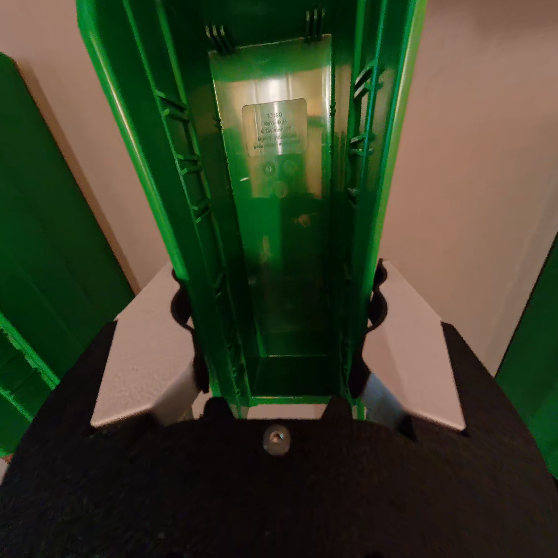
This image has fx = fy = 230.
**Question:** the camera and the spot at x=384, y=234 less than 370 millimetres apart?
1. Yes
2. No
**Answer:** 1.

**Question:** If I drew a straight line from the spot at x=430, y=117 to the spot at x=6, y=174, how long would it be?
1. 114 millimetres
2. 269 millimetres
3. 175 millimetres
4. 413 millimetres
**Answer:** 2.

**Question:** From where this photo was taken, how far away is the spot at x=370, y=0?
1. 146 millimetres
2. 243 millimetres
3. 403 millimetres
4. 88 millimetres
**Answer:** 4.

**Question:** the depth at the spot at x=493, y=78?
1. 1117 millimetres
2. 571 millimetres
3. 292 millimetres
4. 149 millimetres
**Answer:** 4.

